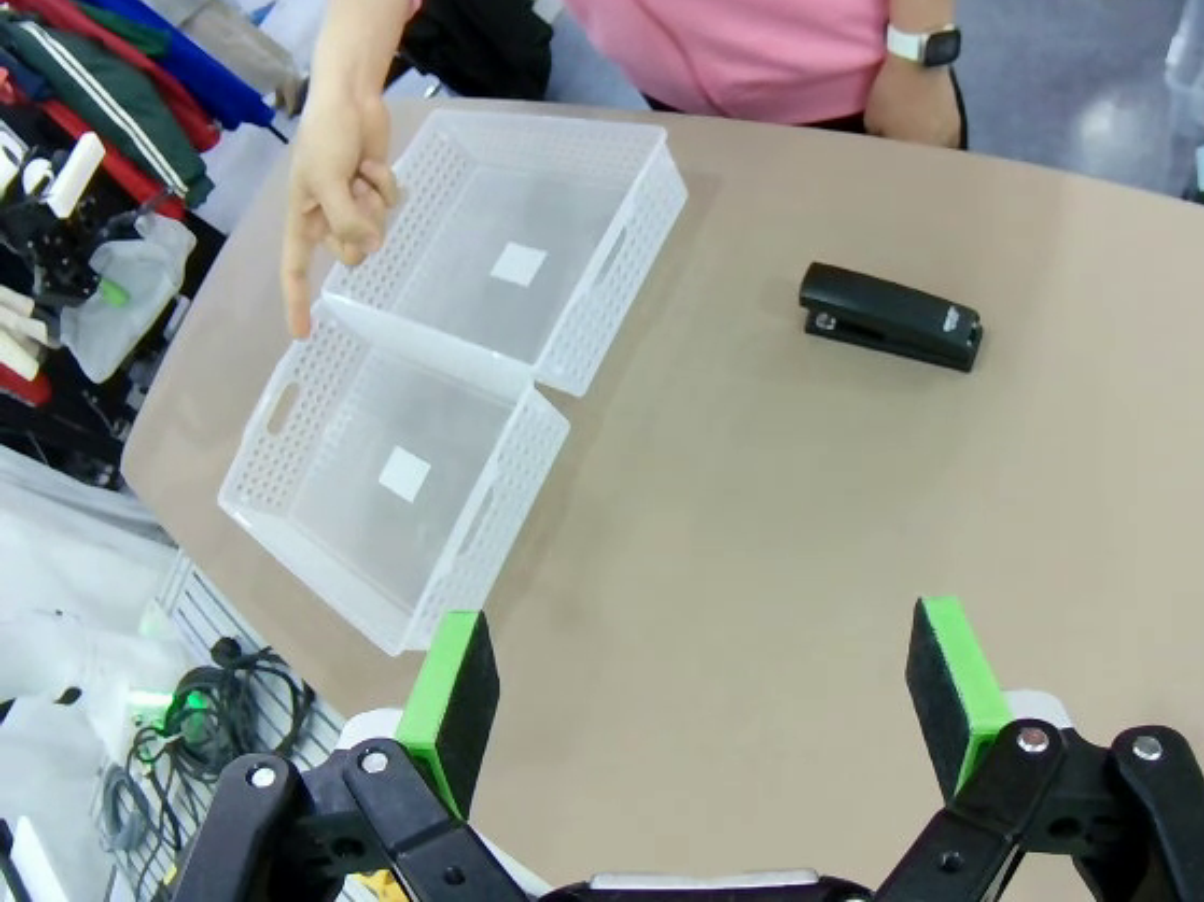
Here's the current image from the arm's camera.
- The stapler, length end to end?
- Approx. 0.116 meters.
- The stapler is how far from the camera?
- Approx. 0.467 meters.
